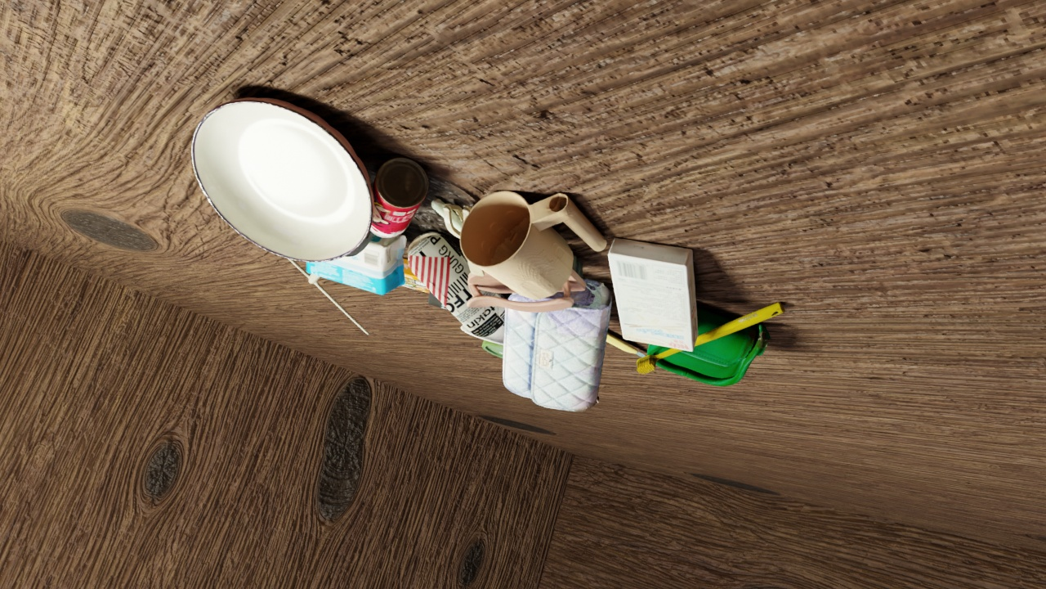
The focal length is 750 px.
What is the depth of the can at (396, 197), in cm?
80.6
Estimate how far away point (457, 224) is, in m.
0.837
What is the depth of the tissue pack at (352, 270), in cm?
97.9
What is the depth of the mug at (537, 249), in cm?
78.0
